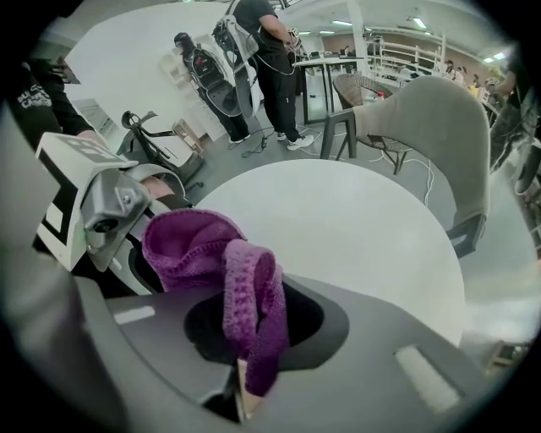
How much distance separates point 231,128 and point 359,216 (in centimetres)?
208.6

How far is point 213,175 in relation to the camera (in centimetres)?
164.5

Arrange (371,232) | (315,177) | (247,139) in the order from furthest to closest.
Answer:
(247,139)
(315,177)
(371,232)

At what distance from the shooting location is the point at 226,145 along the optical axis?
1.927m

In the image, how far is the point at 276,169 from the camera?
0.716 feet

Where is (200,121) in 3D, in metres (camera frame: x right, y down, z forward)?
(-1.383, -1.789, 2.039)

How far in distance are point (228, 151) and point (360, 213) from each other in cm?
204.7

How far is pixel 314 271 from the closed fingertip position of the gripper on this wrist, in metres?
0.062

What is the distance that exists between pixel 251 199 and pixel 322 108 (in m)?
2.161

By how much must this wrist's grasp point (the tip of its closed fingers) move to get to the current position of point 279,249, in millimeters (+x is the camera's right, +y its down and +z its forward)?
(18, -7, 48)

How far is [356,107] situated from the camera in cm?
31.3

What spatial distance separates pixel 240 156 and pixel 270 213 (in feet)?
5.434

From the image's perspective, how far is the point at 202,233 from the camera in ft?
0.326

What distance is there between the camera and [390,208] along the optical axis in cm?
12.5

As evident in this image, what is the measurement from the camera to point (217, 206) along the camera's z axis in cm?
22.8

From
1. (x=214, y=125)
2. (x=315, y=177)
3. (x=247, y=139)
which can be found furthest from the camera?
(x=214, y=125)

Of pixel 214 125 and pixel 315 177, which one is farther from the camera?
pixel 214 125

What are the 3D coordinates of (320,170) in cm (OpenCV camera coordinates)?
(7.8, -6.4, 18.5)

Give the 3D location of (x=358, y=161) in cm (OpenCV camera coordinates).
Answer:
(76.7, -43.9, 94.2)

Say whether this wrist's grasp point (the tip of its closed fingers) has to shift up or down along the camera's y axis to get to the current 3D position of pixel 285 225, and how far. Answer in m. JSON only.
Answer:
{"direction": "up", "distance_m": 0.035}

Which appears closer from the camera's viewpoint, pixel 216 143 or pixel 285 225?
pixel 285 225

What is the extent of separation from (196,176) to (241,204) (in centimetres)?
203.2

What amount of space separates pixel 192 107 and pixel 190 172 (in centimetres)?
132.6

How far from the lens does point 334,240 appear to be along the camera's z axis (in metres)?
0.137

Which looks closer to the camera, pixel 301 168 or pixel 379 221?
pixel 379 221

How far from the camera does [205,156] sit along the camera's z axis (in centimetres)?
204.8

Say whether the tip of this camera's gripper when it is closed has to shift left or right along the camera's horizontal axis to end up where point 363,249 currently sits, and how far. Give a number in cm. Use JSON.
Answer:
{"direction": "right", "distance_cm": 10.9}
